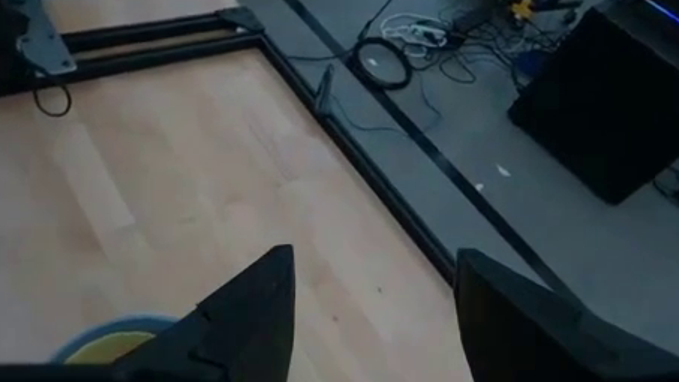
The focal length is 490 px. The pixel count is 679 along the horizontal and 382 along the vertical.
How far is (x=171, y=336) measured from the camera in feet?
0.218

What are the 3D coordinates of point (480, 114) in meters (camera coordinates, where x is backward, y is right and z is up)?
(-2.209, 0.631, 0.345)

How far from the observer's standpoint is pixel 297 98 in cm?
74.3

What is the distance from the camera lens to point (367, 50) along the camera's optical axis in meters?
2.216

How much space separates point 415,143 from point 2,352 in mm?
1677

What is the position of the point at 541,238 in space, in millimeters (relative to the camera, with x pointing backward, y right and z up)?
(-1858, 759, -180)

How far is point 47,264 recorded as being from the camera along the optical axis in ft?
1.558

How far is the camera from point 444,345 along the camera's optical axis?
1.877ft

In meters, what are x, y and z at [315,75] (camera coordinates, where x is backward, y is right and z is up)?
(-2.006, -0.102, 0.478)

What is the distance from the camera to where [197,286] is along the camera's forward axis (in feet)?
1.685

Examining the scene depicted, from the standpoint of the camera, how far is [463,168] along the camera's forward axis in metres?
1.955

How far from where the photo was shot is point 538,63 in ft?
8.358

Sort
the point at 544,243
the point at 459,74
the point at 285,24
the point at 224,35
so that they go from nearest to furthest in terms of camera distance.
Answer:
the point at 224,35, the point at 544,243, the point at 285,24, the point at 459,74

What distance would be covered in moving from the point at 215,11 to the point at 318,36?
4.822ft

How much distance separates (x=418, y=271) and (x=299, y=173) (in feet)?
0.666

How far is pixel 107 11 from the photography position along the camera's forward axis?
0.713m

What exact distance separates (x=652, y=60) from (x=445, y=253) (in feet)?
5.260

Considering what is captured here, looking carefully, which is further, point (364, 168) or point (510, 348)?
point (364, 168)

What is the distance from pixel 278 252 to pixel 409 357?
487 millimetres

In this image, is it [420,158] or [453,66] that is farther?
[453,66]

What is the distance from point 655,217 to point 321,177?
6.775ft

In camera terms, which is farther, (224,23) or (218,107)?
(224,23)

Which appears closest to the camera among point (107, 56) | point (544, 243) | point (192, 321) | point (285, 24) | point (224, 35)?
point (192, 321)
